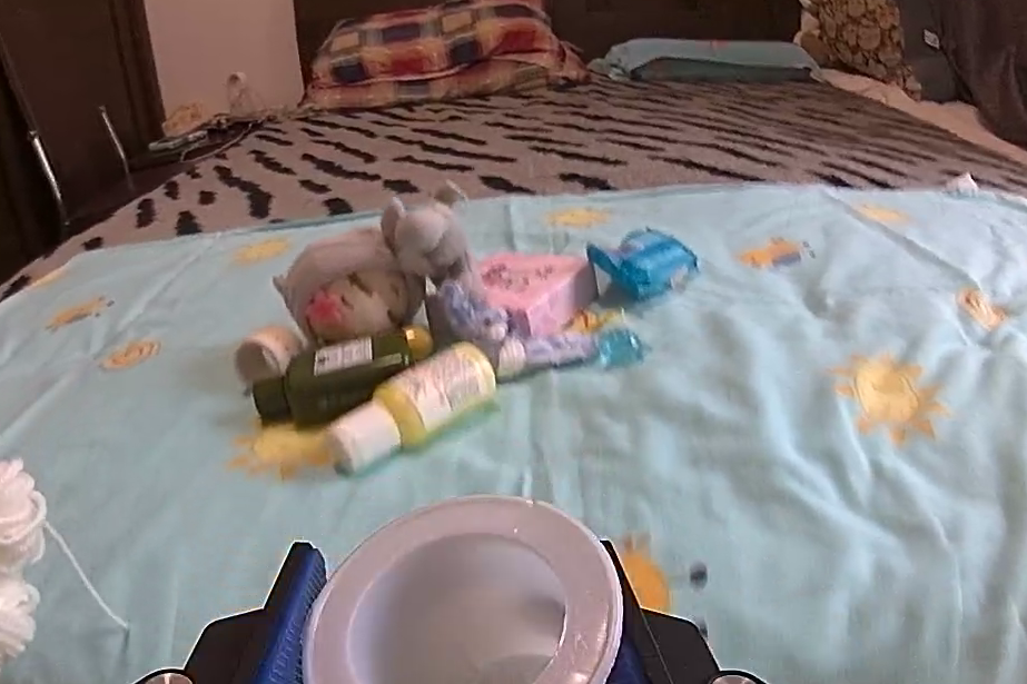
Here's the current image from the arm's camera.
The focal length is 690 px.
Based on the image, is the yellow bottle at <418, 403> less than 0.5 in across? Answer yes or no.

no

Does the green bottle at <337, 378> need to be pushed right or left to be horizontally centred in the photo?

right

